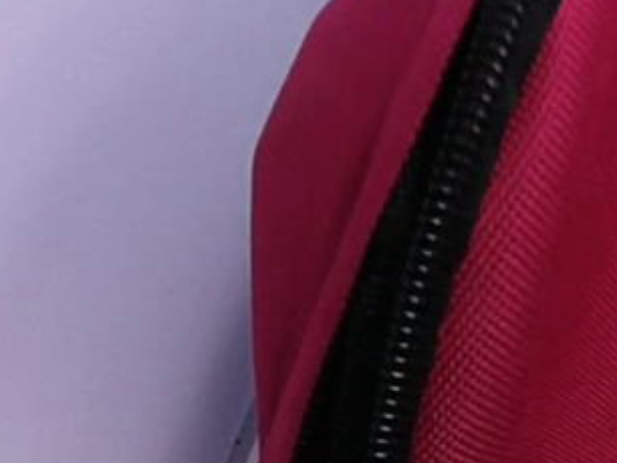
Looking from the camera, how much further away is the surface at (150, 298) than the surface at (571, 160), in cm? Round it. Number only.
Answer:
41
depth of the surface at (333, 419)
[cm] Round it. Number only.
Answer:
9
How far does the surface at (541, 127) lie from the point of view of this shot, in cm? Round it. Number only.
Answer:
7
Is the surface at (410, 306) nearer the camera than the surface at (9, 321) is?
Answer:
yep
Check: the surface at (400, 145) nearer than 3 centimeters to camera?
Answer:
nope
